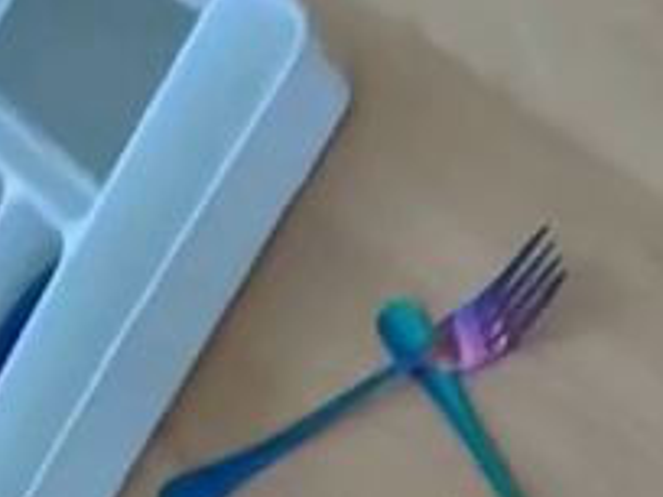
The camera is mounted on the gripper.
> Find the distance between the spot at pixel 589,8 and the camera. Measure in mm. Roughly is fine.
370 millimetres
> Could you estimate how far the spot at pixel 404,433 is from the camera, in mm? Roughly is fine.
363 millimetres
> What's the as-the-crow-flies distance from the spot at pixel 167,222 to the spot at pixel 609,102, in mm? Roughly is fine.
192 millimetres
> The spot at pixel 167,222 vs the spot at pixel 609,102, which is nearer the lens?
the spot at pixel 609,102
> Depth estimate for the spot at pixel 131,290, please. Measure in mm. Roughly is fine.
454 millimetres
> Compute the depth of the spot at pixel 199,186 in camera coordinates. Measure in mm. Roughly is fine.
452 millimetres
